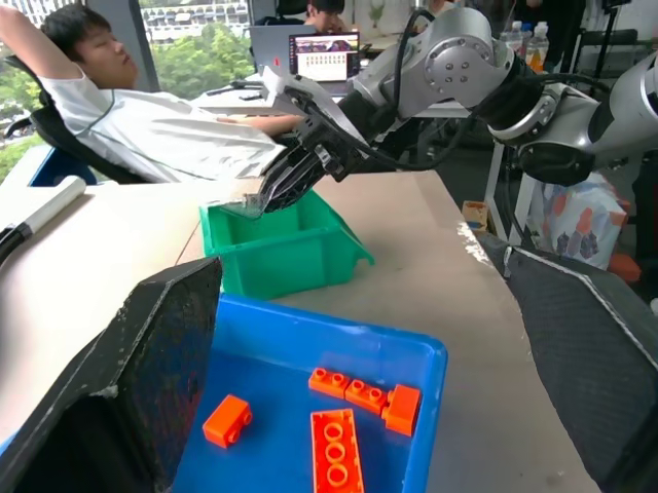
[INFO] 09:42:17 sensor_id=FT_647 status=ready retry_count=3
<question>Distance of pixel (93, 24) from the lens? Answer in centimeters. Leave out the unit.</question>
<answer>97.2</answer>
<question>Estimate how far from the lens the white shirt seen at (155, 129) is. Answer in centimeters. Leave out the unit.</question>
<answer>97.9</answer>
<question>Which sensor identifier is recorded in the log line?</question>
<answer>The recorded sensor identifier is FT_647.</answer>
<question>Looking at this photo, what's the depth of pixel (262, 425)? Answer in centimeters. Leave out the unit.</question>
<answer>28.8</answer>
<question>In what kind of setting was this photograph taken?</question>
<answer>An office or laboratory workspace</answer>
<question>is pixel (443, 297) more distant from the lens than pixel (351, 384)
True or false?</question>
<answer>True.</answer>
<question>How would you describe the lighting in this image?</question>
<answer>The scene is brightly lit, with daylight coming through the windows in the background.</answer>
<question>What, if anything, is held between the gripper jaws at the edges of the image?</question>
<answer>Nothing appears to be held</answer>
